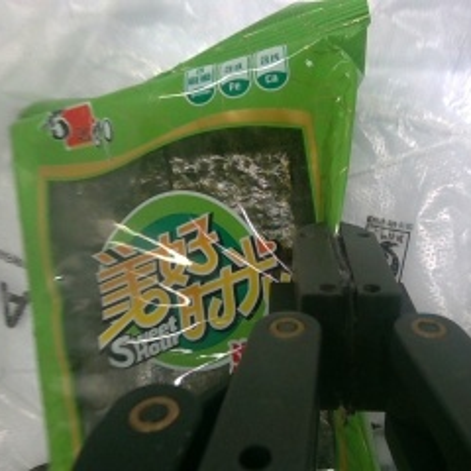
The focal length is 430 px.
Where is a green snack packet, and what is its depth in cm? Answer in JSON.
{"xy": [179, 169], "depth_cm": 11.1}
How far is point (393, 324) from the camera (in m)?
0.074
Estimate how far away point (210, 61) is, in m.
0.109
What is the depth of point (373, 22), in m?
0.146
